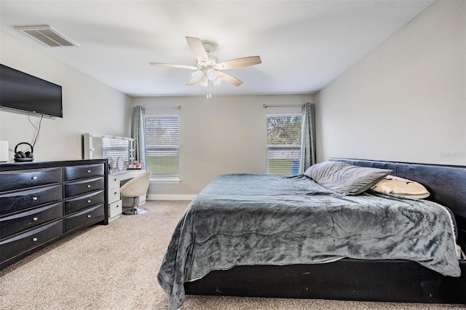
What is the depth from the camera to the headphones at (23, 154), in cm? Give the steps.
Edges: (14, 151), (33, 151)
True span parallel to the image plane ≈ 21.7 cm
Span in pixels = 33 − 14 = 19 px
Focal length ≈ 200 px
Depth = focal length × true span ÷ span in pixels = 200 × 21.7 ÷ 19 = 228.4 cm
